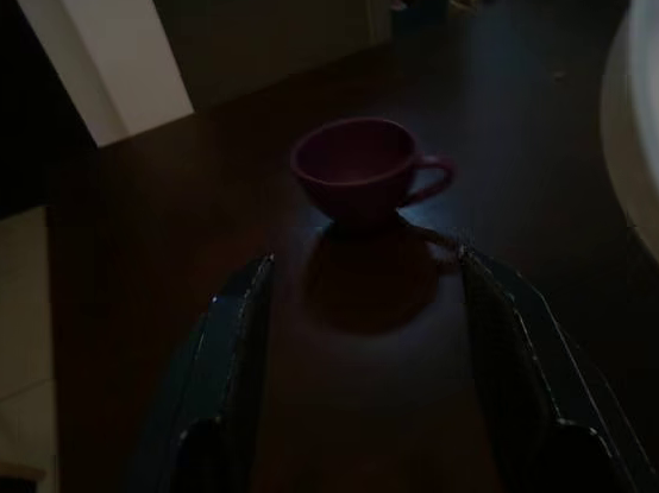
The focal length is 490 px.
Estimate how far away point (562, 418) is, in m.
0.064
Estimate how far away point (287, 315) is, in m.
0.309
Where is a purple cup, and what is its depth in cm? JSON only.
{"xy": [355, 166], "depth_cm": 38.6}
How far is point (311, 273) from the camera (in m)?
0.334
